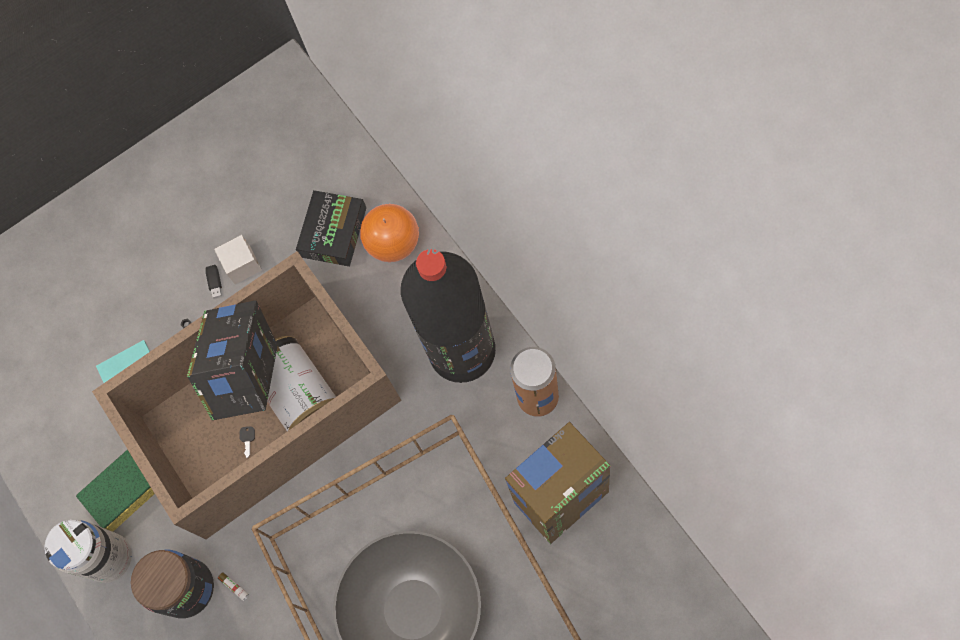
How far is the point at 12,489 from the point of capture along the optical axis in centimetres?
153.1

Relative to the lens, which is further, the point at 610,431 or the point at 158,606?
the point at 610,431

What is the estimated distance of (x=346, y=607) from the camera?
1.414 meters

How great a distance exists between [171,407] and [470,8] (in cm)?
123.9

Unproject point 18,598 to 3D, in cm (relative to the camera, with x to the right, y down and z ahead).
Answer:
(-68.5, 41.3, 175.7)

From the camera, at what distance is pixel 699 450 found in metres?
2.110

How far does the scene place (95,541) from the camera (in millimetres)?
1381

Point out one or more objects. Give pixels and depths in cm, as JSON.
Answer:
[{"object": "bottle", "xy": [449, 315], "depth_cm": 129.3}, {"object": "box", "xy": [331, 228], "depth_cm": 157.6}]

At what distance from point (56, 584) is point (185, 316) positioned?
2.117 feet

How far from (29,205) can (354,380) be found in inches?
20.87

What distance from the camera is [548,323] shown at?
2212 mm

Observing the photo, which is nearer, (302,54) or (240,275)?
(240,275)

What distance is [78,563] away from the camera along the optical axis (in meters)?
1.364

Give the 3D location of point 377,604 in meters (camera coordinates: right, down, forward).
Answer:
(-0.124, 0.345, 1.436)

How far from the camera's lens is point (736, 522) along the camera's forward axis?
6.769ft

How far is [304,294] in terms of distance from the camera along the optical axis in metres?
1.550

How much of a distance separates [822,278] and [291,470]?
1.156m
